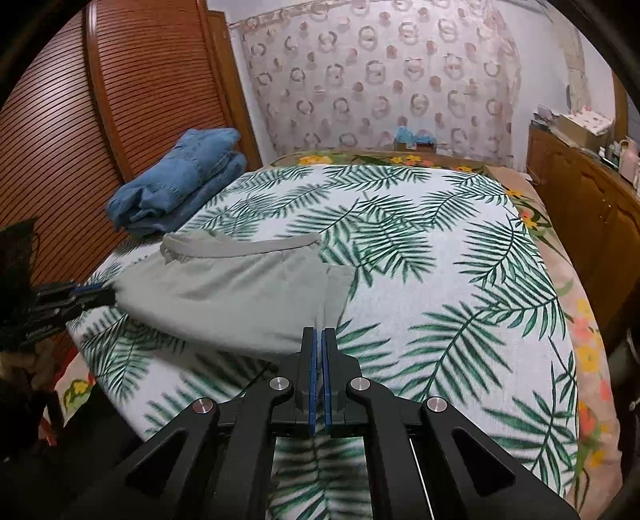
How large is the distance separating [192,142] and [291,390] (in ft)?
1.724

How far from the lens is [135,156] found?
0.676m

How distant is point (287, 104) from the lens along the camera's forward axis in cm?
179.4

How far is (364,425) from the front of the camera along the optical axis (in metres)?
0.067

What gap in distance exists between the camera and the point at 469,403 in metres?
0.117

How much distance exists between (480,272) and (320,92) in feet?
6.810

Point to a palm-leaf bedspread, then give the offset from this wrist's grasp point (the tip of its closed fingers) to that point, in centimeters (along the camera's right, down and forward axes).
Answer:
(440,280), offset (10.3, -3.2, 6.7)

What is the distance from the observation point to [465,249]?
0.216 m

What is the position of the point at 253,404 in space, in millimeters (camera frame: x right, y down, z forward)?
(-21, 42, 72)

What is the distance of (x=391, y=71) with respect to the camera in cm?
134.9

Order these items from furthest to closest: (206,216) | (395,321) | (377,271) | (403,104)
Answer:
(403,104) → (206,216) → (377,271) → (395,321)

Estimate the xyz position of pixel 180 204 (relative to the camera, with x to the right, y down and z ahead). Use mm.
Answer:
(-227, -115, 355)

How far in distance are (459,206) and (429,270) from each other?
5.24 inches

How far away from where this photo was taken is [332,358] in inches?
3.94

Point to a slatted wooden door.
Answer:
(119, 100)

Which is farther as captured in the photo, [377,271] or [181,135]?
[181,135]

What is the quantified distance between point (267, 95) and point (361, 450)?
2416mm

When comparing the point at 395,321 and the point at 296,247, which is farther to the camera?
the point at 296,247

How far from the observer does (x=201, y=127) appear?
95.8cm
